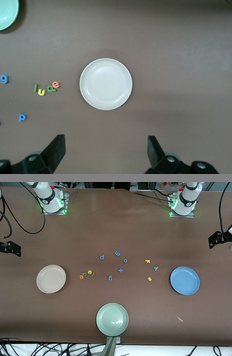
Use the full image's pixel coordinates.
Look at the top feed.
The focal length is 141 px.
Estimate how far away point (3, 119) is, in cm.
57.3
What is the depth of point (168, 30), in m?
0.527
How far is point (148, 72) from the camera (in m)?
0.553
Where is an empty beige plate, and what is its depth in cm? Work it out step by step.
Location: (106, 84)
Edge pixels: (79, 84), (132, 84)
Apparent size = 132 - 79 = 53 px
Real size ≈ 20.0 cm
Distance = focal length * real size / apparent size = 141 * 20.0 / 53 = 53.2 cm
